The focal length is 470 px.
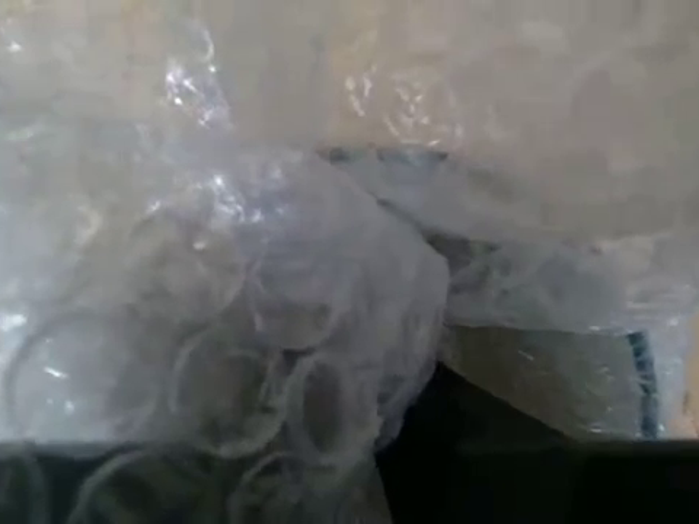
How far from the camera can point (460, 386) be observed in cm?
7.3

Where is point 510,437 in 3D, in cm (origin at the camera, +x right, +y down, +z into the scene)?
(1.9, 2.1, 5.9)

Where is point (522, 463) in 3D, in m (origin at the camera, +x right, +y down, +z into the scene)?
(0.016, 0.019, 0.047)

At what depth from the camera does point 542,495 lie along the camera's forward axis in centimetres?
4.3

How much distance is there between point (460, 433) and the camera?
61 mm

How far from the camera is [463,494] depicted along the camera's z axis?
5.7 centimetres

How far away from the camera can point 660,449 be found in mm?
37

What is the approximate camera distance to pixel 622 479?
0.036 metres

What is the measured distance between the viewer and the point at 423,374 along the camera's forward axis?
3.07 inches

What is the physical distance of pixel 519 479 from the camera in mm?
46

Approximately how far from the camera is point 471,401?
69 millimetres
